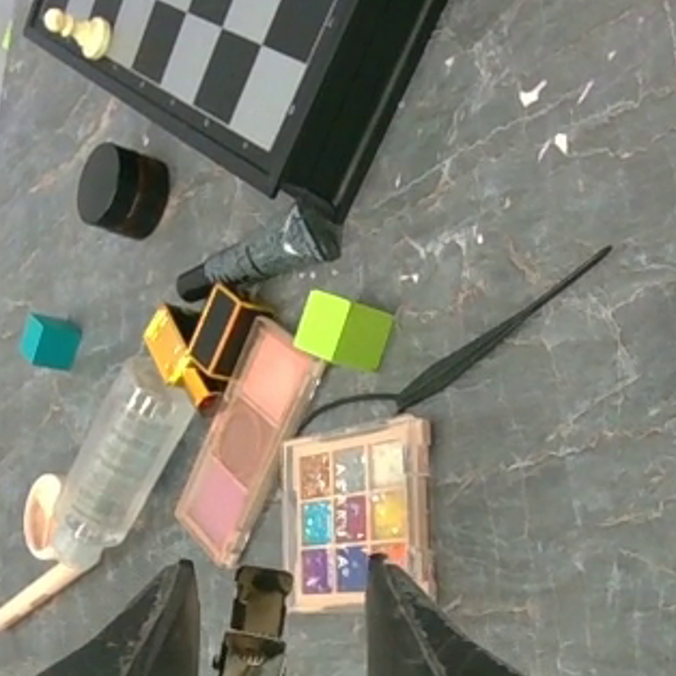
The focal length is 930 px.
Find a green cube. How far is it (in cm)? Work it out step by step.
Location: (343, 330)
Endpoints: (300, 319), (386, 346)
Apparent span = √((386 - 300)² + (346 - 319)²) = 90 px
True span ≈ 3.5 cm
Depth = focal length × true span / apparent span = 930 × 3.5 / 90 = 36.2 cm
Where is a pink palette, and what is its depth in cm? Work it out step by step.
Location: (248, 438)
Endpoints: (203, 544), (292, 339)
Apparent span = √((292 - 203)² + (544 - 339)²) = 223 px
True span ≈ 10.3 cm
Depth = focal length × true span / apparent span = 930 × 10.3 / 223 = 43.0 cm
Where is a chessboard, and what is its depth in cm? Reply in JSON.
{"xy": [242, 48], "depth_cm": 39.6}
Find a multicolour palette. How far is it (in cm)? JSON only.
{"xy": [358, 513], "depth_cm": 35.8}
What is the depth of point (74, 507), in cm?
47.4
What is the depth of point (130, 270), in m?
0.525
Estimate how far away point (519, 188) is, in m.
0.326
